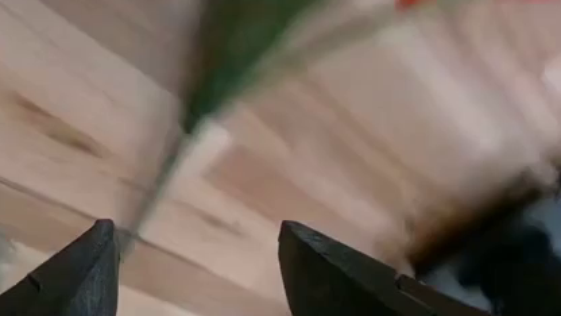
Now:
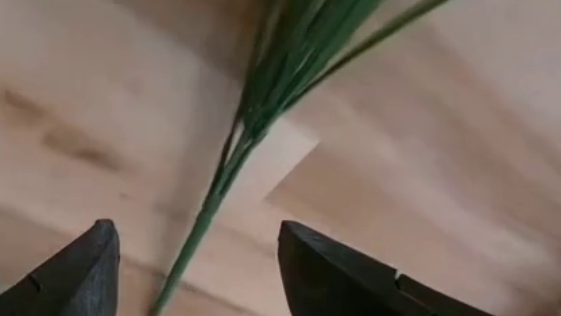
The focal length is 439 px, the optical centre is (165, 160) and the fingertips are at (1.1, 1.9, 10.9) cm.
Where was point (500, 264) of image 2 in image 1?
[365, 229]
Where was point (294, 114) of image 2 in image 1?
[220, 121]
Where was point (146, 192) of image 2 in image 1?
[115, 169]
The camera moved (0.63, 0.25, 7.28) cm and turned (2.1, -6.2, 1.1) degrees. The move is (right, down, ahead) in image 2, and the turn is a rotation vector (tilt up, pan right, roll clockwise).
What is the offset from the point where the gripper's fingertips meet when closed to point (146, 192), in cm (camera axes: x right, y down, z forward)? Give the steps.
In image 1: (115, 169)
Lens distortion: small
Without the rotation = (115, 169) rotated by (-2.1, 6.2, -1.1) degrees = (163, 186)
Shift in x = 163 − 146 = 17 px
Pixels from centre = 163 − 165 = -2 px
Depth = (focal length × move right − pixels from centre × move ahead) ÷ shift = (439 × 0.63 − (-2) × 7.28) ÷ 17 = (276.57 − (-14.56)) ÷ 17 = 291.13 ÷ 17 = 17.1 cm
Right of the camera = (x − centre x) × depth ÷ focal length = (146 − 165) × 17.1 ÷ 439 = -0.7 cm
Down from the camera = (y − centre y) × depth ÷ focal length = (192 − 160) × 17.1 ÷ 439 = 1.2 cm
Offset = (right, down, depth) − fingertips = (-0.7, 1.2, 17.1) − (1.1, 1.9, 10.9) = (-1.8, -0.7, 6.2) cm
Would the fingertips close on that exact spot? no
